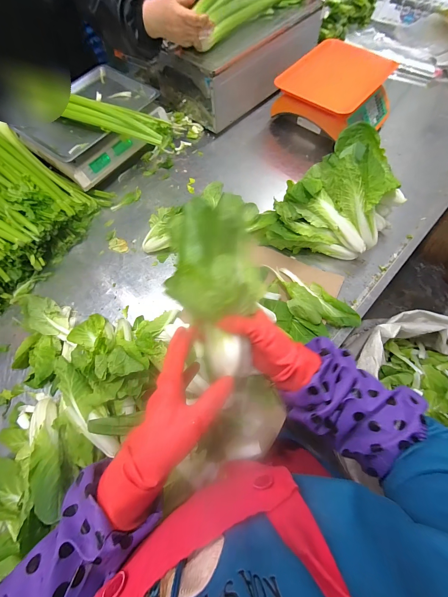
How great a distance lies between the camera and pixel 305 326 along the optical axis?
1.687 ft

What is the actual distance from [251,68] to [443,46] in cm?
71.3

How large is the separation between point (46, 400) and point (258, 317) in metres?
0.41

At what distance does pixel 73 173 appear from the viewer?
2.031 ft

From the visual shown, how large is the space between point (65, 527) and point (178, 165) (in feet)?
2.55

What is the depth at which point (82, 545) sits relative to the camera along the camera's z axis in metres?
0.20

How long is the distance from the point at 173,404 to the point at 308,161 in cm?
74.0

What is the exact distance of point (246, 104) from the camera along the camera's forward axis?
0.74 metres

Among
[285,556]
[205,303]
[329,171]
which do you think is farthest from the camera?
[329,171]

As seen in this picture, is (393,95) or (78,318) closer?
(78,318)

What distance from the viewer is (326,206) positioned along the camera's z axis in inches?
21.00

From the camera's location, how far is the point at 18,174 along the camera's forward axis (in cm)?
61.3

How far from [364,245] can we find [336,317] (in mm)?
175

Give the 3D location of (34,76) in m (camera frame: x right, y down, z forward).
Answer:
(-0.945, -1.105, 1.225)

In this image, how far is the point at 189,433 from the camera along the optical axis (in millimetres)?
242

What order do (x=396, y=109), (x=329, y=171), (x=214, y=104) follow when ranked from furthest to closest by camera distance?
1. (x=396, y=109)
2. (x=214, y=104)
3. (x=329, y=171)

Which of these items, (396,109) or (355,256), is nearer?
(355,256)

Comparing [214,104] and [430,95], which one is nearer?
[214,104]

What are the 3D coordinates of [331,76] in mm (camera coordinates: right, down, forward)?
(284, -587, 650)

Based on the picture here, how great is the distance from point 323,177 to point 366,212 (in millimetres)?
118

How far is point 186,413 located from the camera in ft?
0.83

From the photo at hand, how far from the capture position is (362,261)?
0.59 meters

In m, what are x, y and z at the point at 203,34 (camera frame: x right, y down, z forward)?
(-0.047, -0.623, 0.579)
